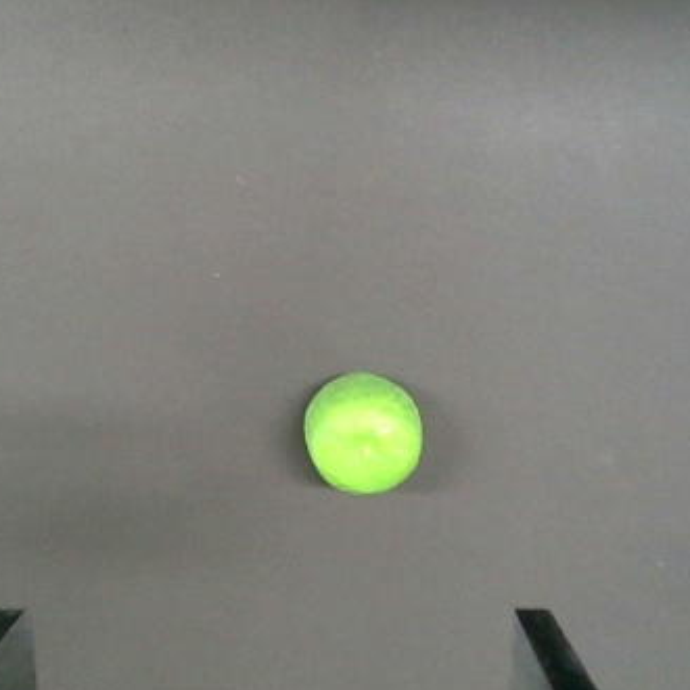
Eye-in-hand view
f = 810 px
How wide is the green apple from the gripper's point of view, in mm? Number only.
70

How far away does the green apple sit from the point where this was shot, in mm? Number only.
483

